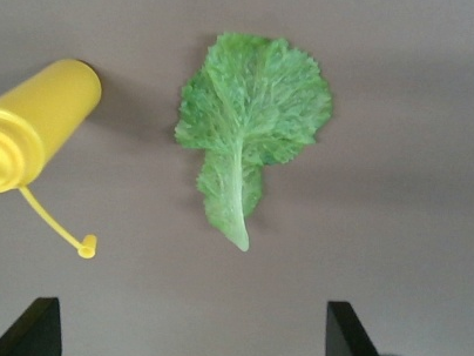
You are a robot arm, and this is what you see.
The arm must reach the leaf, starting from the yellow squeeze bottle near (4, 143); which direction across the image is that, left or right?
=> Right.
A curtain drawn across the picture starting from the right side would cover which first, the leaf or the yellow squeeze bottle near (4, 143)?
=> The leaf.
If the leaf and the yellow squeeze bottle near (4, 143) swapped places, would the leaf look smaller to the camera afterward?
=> No.
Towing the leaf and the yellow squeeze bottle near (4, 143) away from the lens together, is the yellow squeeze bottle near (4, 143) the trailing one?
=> Yes.
